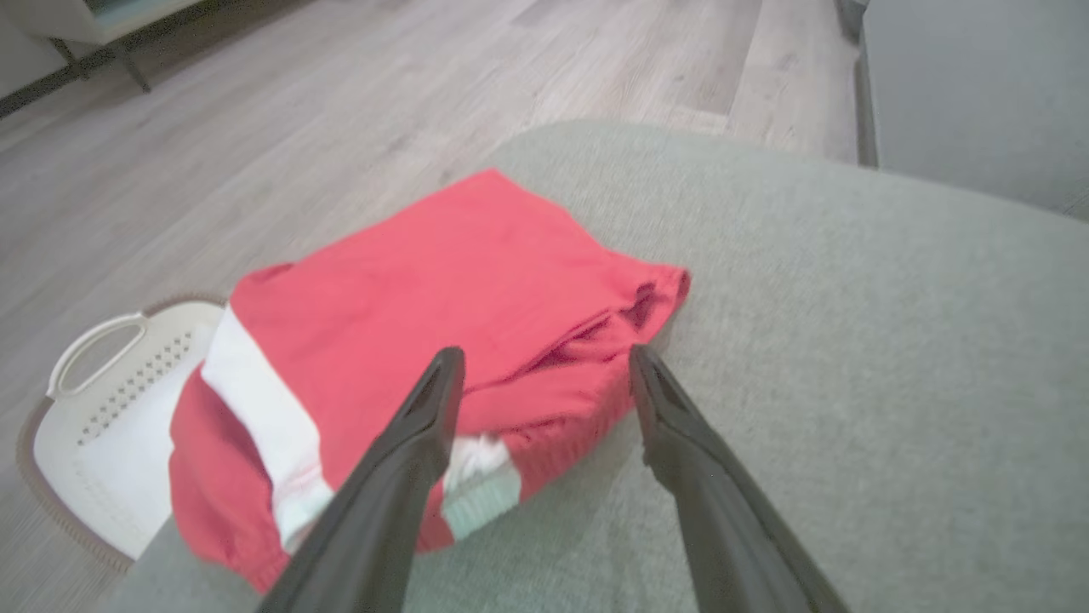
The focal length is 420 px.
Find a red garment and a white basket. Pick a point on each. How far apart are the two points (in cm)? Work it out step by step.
Red garment: at (443, 289), depth ~ 15.9 cm
White basket: at (110, 400), depth ~ 47.8 cm
Difference in the image plane ~ 49.7 cm
Depth difference = 47.8 - 15.9 = 31.9 cm
Straight-line distance = sqrt(difference in the image plane**2 + depth difference**2) = sqrt(49.7**2 + 31.9**2) = 59.1 cm
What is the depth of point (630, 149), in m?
0.275
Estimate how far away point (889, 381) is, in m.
0.158
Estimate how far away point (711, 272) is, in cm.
19.9
